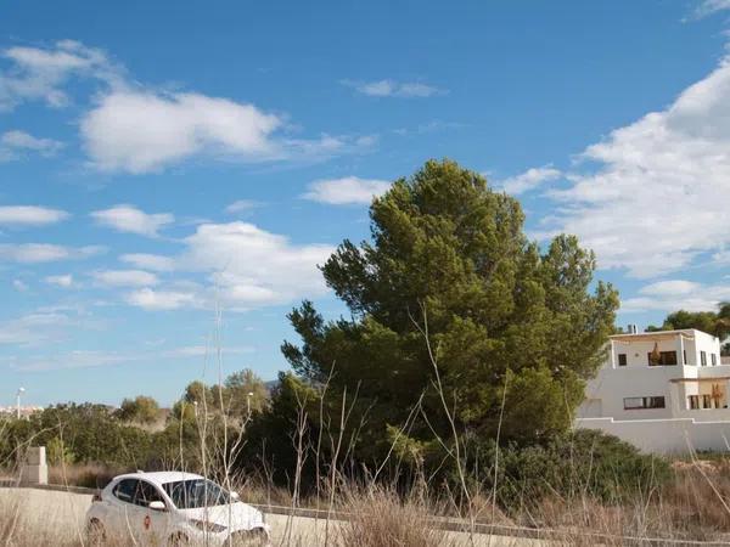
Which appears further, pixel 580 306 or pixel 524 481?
pixel 580 306

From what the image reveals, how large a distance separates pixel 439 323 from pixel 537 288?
2.79 meters

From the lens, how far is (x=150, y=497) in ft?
43.2

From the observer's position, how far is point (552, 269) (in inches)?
1033

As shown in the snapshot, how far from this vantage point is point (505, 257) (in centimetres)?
2523

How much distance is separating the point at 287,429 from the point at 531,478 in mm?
8800

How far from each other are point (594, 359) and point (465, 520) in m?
19.0

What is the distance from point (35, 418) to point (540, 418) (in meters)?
20.6

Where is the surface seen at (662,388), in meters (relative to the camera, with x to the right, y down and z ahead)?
(15.07, 5.83, 44.47)

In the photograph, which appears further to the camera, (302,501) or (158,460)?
(158,460)

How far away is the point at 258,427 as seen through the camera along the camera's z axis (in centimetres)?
2697

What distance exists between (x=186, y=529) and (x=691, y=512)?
8.09 m

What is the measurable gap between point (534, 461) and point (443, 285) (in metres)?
5.26

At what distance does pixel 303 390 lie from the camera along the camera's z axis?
2281 cm

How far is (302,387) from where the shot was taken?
913 inches

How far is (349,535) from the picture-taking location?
20.4ft

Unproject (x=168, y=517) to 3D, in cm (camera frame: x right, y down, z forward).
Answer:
(-148, 184, 662)

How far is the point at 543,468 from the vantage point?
20.3 m

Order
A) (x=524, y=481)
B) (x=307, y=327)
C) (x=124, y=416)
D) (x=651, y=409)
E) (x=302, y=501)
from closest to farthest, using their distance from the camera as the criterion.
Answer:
(x=524, y=481) < (x=302, y=501) < (x=307, y=327) < (x=651, y=409) < (x=124, y=416)

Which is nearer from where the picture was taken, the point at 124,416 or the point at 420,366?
the point at 420,366

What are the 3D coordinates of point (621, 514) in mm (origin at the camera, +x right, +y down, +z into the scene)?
(1795, 1693, 6152)

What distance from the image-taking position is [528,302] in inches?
920

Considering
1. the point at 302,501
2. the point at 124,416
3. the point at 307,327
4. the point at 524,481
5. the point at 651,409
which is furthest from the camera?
the point at 124,416
